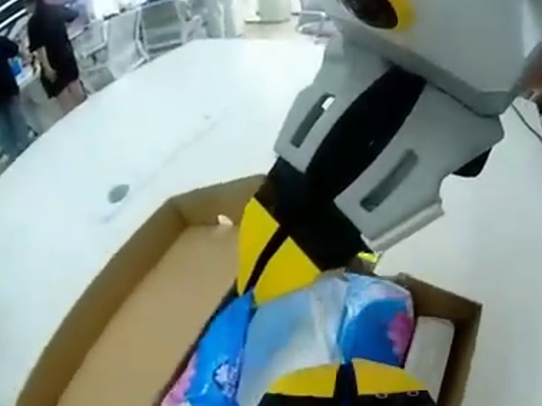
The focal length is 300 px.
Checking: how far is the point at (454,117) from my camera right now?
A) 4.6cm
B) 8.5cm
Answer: B
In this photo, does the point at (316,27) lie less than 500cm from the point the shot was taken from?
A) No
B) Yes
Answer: B
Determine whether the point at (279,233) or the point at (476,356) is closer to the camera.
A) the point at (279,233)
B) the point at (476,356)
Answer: A
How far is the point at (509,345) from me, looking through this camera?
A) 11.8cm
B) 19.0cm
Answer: B
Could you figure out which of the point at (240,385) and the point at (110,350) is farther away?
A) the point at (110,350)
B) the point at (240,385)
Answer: A
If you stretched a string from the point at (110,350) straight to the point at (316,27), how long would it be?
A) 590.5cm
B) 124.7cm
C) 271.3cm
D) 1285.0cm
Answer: C
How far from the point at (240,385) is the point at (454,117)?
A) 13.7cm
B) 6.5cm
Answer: A
